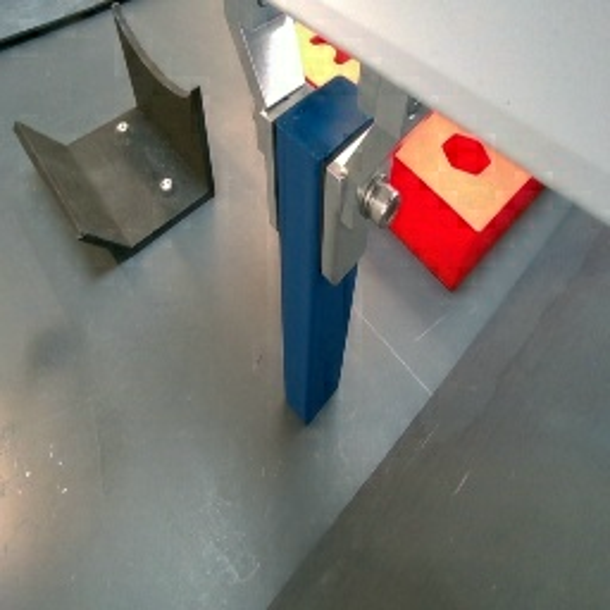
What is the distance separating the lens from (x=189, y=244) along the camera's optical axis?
293mm

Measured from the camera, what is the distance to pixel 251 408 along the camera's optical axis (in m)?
0.24

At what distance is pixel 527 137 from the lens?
6.2 centimetres

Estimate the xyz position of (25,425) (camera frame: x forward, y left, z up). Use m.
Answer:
(0.226, 0.168, -0.056)

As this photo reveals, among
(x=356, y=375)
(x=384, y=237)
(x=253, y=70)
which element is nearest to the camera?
(x=253, y=70)

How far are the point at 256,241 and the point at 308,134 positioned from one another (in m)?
0.18

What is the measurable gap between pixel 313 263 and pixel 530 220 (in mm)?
257

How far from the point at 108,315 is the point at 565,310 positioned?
0.30m

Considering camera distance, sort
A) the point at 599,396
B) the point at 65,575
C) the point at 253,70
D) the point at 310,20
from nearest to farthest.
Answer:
the point at 310,20
the point at 253,70
the point at 599,396
the point at 65,575

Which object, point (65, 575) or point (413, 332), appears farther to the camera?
point (413, 332)

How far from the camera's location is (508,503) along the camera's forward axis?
6.06 inches

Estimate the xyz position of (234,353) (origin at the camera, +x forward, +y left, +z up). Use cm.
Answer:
(25.2, 4.3, -2.5)

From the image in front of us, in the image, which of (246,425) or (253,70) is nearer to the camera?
(253,70)

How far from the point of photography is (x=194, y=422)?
0.756 feet

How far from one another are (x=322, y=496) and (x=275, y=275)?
125mm

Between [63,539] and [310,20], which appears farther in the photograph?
[63,539]

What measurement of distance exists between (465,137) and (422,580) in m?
0.24

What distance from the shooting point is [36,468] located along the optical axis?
0.707 ft

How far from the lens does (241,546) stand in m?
0.20

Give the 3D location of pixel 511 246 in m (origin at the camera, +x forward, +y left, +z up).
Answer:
(0.302, -0.174, 0.036)

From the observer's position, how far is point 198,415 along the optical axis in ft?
0.76

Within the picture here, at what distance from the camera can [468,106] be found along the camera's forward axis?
67 millimetres

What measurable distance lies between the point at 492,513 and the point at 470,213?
14.8 cm
